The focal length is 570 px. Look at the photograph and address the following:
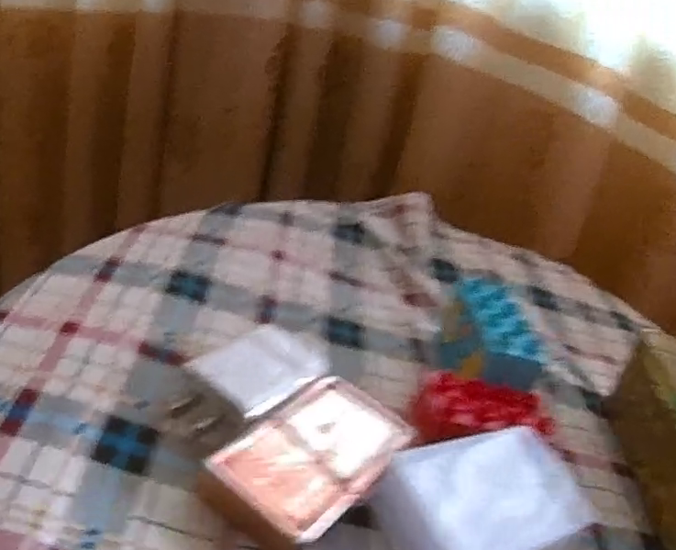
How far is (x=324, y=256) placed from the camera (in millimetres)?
343

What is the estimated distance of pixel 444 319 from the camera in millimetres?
303

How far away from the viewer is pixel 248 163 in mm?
692

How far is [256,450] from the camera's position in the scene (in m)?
0.175

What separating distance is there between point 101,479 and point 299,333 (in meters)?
0.131

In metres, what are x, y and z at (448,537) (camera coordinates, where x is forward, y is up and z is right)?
(0.165, -0.080, 0.039)

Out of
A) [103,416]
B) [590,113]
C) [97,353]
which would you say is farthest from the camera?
[590,113]

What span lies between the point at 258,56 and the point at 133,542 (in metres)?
0.585

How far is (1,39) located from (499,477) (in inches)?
35.01

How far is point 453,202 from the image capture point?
25.62 inches

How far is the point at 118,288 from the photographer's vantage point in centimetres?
25.1

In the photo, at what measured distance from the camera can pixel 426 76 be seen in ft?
1.949

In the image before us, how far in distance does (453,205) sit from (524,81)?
6.82 inches

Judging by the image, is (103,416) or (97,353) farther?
(97,353)

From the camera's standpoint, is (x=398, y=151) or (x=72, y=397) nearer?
(x=72, y=397)

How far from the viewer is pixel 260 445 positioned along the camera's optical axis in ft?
0.583

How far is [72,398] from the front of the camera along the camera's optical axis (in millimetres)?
183

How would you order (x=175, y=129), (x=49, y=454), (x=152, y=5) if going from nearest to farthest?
1. (x=49, y=454)
2. (x=152, y=5)
3. (x=175, y=129)

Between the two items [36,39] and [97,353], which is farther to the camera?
[36,39]

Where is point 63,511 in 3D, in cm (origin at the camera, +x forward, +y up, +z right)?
(14.2, -6.9, -8.1)

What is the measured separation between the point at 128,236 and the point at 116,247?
0.016 meters

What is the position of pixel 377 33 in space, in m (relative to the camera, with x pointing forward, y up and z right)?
(0.605, 0.278, 0.060)

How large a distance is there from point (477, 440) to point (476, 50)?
49.2cm
